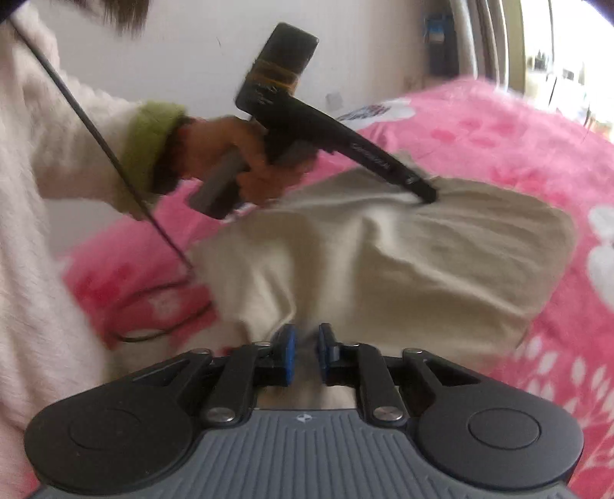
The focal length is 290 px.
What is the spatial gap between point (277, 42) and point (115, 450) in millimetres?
233

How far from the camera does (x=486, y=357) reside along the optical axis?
0.134 m

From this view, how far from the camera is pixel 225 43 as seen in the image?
0.835m

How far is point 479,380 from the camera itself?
0.066 m

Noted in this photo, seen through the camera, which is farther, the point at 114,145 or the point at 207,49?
the point at 207,49

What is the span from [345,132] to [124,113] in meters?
0.211

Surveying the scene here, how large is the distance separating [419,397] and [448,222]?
0.502ft

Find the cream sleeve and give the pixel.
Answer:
[58,134]

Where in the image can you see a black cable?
(115,161)

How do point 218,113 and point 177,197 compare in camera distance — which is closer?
point 177,197

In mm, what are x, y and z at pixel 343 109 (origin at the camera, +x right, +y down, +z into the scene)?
(184, -767, 1269)

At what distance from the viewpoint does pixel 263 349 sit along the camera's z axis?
0.092 metres

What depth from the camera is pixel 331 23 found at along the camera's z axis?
37.17 inches

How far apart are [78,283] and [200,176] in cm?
27.6

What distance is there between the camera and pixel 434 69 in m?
1.238

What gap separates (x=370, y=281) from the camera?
161 mm

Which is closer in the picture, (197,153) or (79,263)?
(197,153)

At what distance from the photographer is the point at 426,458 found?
0.143 ft

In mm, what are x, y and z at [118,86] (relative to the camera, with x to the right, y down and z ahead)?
(-703, -662, 737)
